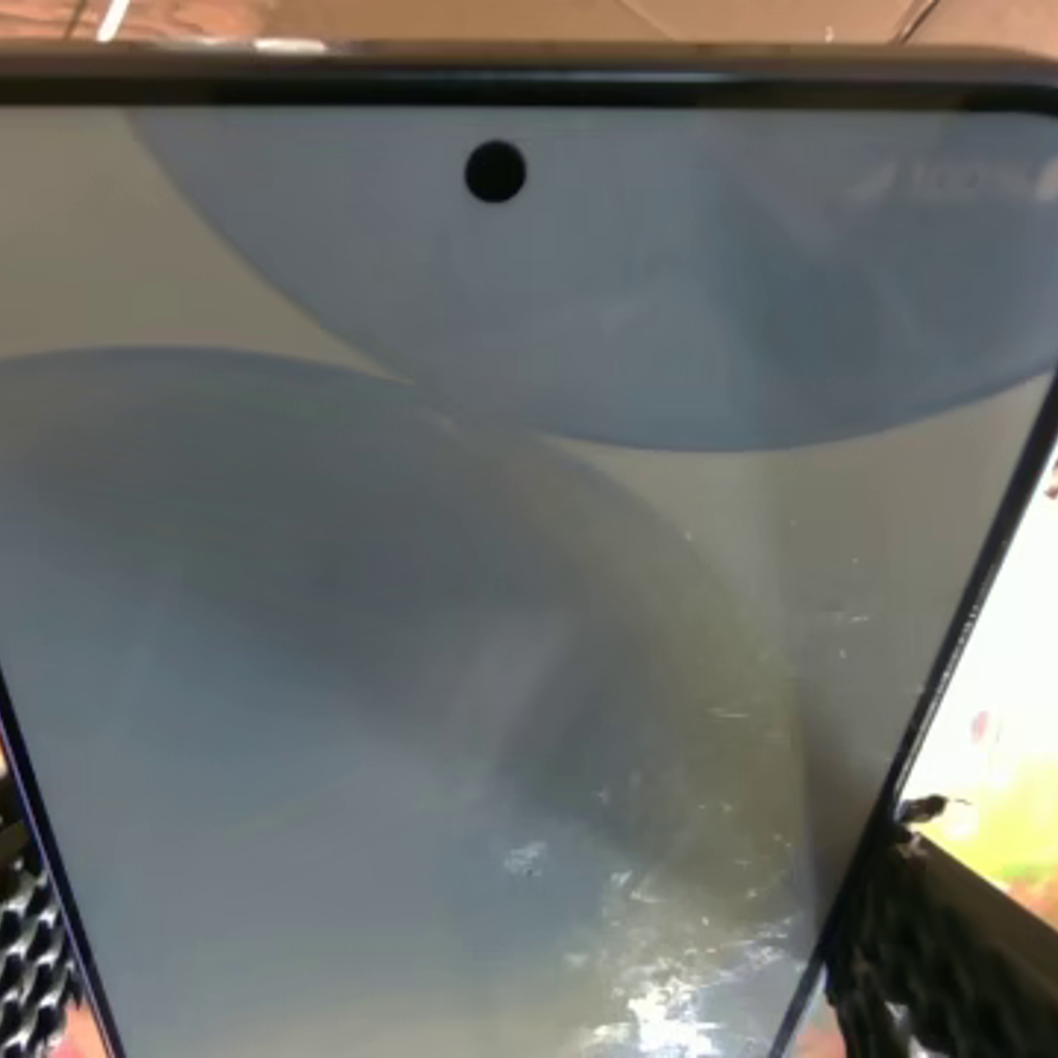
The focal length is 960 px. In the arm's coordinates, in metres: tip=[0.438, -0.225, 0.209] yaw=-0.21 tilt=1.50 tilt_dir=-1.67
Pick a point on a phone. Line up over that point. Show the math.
Phone: at (483, 386)
Going straight down, the gripper lands at: (407, 869)
Offset right in the picture ≈ 0.046 m
Offset up in the picture ≈ 0.018 m
Picture right, in the arm's axes = (cos(yaw), sin(yaw)) = (cos(-0.21), sin(-0.21)) = (0.978, -0.208)
Picture up, in the arm's axes = (-sin(yaw), cos(yaw)) = (0.208, 0.978)
Move = offset right × picture right + offset up × picture up = 0.046 × (0.978, -0.208) + 0.018 × (0.208, 0.978) = (0.049, 0.008) m
Goal = tip + move = (0.438, -0.225) + (0.049, 0.008) = (0.487, -0.217) m
Length of the move = √(0.049² + 0.008²) = 0.050 m
Lined up already (within 0.02 m)? 0.050 ≥ 0.02, so no
